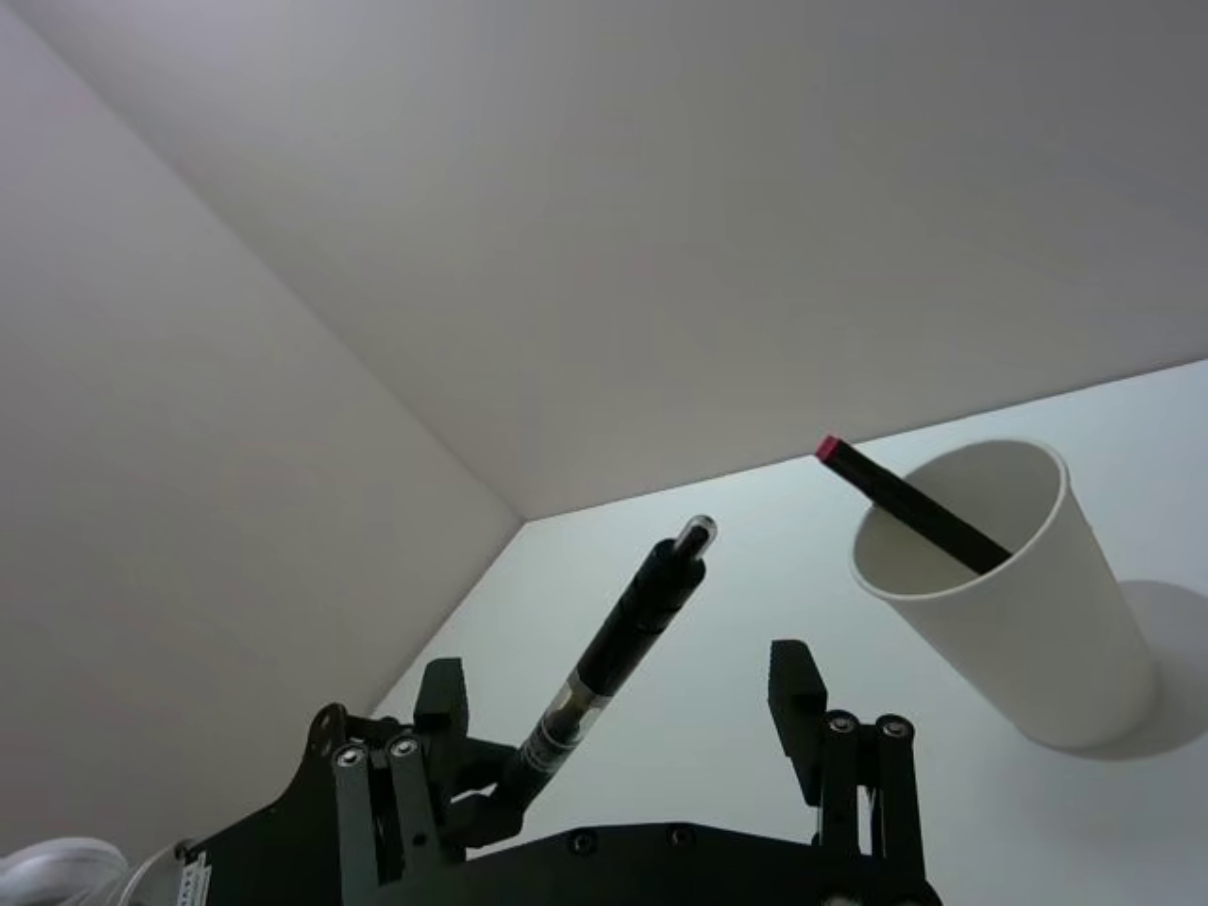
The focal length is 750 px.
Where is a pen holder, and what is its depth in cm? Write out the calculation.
Location: (1042, 633)
Endpoints: (956, 669), (1088, 524)
Size in the image = sqrt((1088 - 956)^2 + (669 - 524)^2) = 196 px
True size ≈ 7.6 cm
Distance = focal length * true size / size in the image = 750 * 7.6 / 196 = 29.1 cm
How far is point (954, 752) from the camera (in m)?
0.353
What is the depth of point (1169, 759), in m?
0.289
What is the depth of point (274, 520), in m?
0.857
